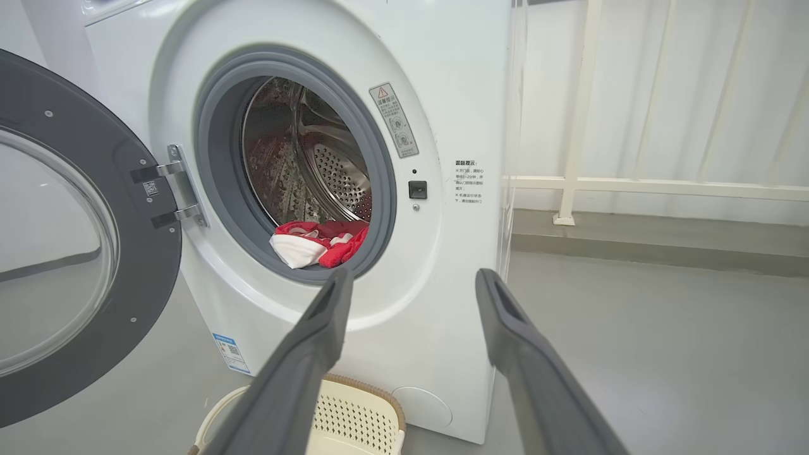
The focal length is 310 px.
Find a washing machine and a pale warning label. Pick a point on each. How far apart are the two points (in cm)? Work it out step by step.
Washing machine: pixel (296, 149), depth: about 73.4 cm
Pale warning label: pixel (386, 100), depth: about 32.1 cm
Difference in the image plane: about 24.0 cm
Depth difference = 73.4 - 32.1 = 41.3 cm
Straight-line distance = sqrt(difference in the image plane^2 + depth difference^2) = sqrt(24.0^2 + 41.3^2) = 47.8 cm
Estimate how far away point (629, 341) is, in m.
0.67
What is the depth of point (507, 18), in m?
0.24
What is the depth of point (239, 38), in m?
0.35
